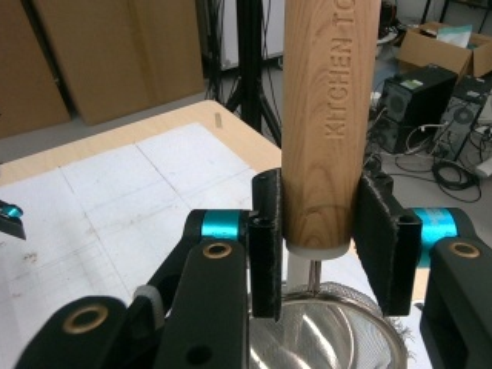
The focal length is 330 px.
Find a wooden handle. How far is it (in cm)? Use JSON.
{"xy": [331, 26], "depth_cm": 8.7}
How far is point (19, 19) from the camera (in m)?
1.455
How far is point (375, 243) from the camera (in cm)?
8.8
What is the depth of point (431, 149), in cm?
171.3
